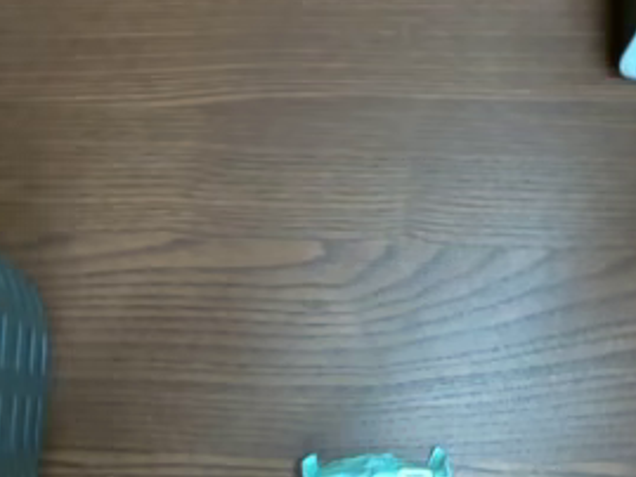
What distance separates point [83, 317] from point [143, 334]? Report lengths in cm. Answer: 3.5 cm
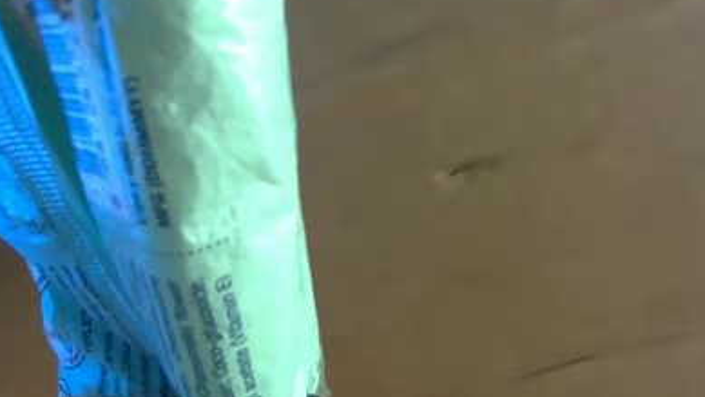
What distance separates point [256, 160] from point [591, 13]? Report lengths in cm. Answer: 15.2 cm
